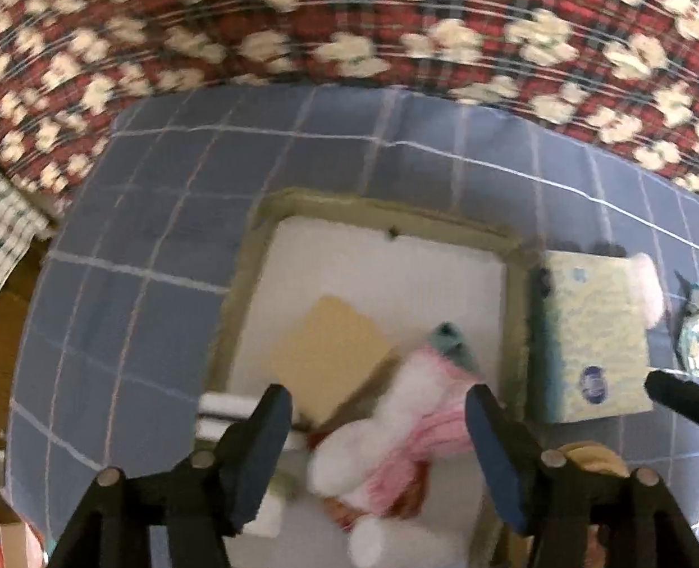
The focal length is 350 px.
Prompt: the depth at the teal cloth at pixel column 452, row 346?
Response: 20.6 cm.

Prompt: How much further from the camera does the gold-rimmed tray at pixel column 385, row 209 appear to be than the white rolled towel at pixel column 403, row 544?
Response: 10.2 cm.

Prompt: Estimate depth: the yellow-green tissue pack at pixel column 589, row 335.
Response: 19.3 cm.

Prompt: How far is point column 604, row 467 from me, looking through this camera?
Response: 15.6 cm.

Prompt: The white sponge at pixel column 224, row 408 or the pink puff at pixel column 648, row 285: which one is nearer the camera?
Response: The white sponge.

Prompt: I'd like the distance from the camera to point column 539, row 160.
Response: 32.0 cm.

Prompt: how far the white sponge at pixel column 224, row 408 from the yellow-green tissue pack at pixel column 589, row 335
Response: 24.0 cm.

